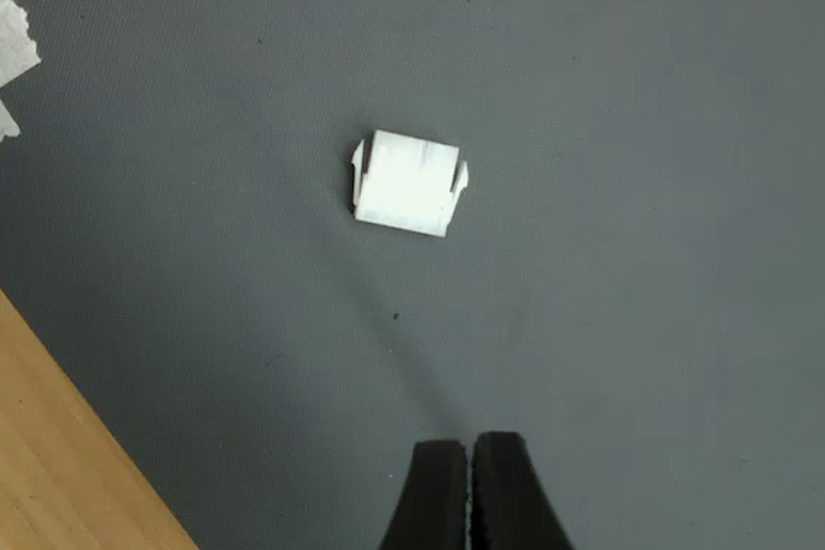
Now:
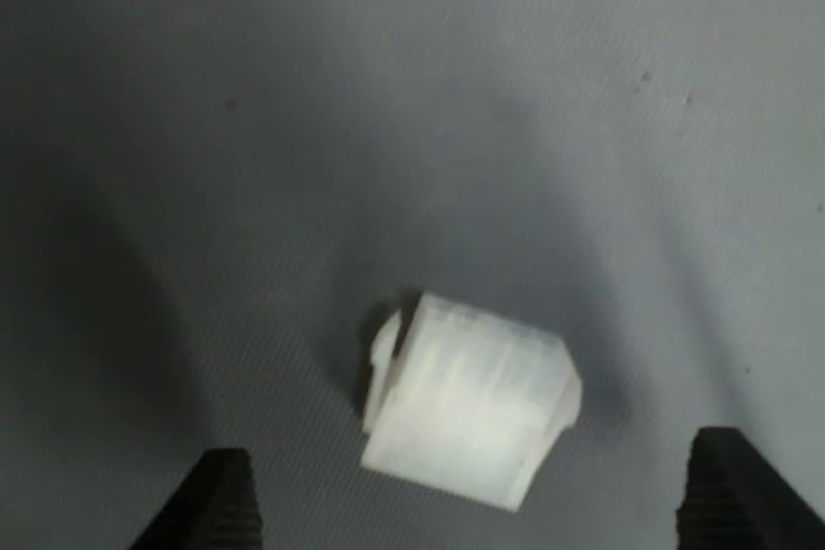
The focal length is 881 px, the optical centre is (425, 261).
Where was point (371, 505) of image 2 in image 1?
[363, 267]
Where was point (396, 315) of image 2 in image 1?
[361, 141]
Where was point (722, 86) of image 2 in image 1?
[507, 0]
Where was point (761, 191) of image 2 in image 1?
[540, 52]
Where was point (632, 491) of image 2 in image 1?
[510, 238]
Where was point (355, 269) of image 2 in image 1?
[334, 124]
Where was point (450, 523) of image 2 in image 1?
[410, 273]
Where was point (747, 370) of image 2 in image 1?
[557, 155]
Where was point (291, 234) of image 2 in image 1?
[298, 108]
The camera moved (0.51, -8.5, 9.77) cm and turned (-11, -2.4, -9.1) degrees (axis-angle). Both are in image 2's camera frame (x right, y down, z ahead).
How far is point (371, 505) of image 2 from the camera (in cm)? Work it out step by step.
Match in image 1: (363, 267)
Lens distortion: small
Corrected for the turn = (363, 267) rotated by (11, 2.4, 9.1) degrees = (413, 90)
Disparity in y = 90 - 505 = -415 px
Pixels from centre = 90 - 261 = -171 px
Depth = (focal length * move down - pixels from centre * move ahead) / disparity = (881 * (-8.5) - (-171) * 9.77) / (-415) = (-7488.5 - (-1670.67)) / (-415) = -5817.83 / (-415) = 14.0 cm
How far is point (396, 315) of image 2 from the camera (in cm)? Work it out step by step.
Match in image 1: (361, 141)
Lens distortion: small
Corrected for the turn = (361, 141) rotated by (11, 2.4, 9.1) degrees = (430, -43)
Disparity in y = -43 - 315 = -358 px
Pixels from centre = -43 - 261 = -304 px
Depth = (focal length * move down - pixels from centre * move ahead) / disparity = (881 * (-8.5) - (-304) * 9.77) / (-358) = (-7488.5 - (-2970.08)) / (-358) = -4518.42 / (-358) = 12.6 cm
